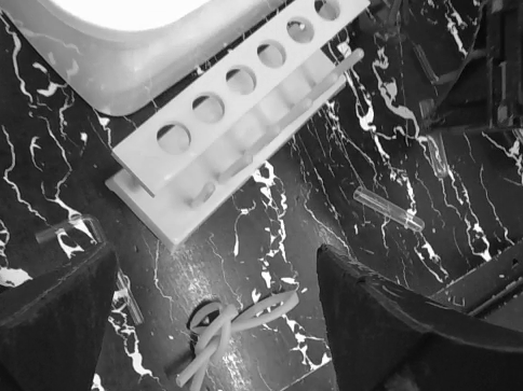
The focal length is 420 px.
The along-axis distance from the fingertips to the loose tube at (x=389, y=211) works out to 17 cm.
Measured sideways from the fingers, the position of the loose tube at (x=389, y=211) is 16 cm right.
